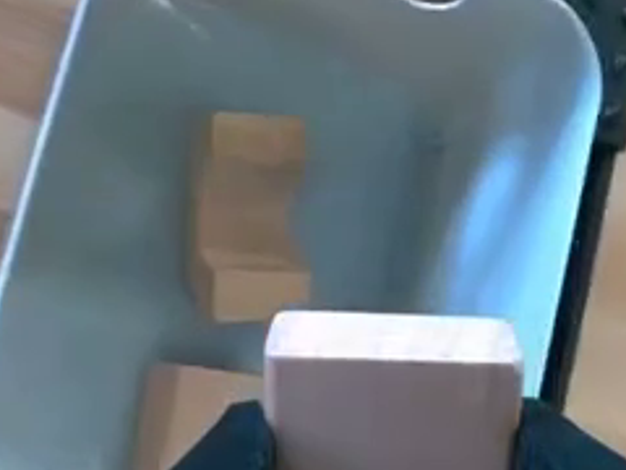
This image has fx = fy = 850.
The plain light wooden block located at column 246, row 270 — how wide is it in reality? 2.9 centimeters
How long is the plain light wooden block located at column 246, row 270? 5.9 centimeters
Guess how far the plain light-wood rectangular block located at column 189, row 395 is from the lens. 24.3 centimeters
